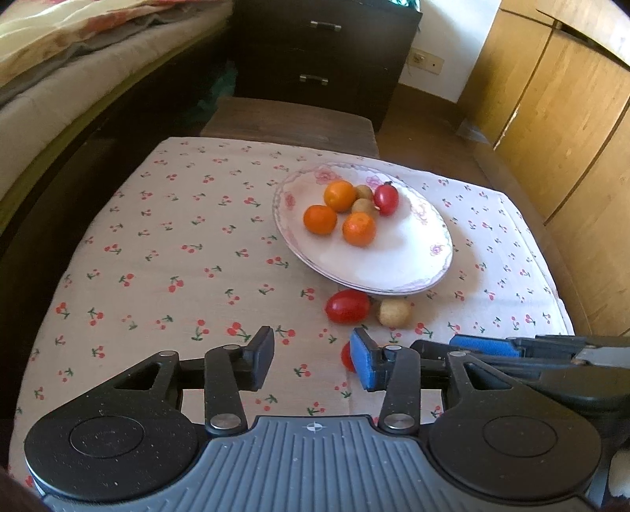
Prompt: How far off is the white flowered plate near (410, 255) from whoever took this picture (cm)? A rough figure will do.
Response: 30 cm

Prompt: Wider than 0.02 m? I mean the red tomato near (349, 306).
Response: yes

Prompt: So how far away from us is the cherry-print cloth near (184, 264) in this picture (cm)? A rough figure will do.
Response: 25 cm

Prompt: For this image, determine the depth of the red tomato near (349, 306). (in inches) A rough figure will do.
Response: 9 in

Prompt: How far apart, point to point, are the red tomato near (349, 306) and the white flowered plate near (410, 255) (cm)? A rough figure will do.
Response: 11 cm

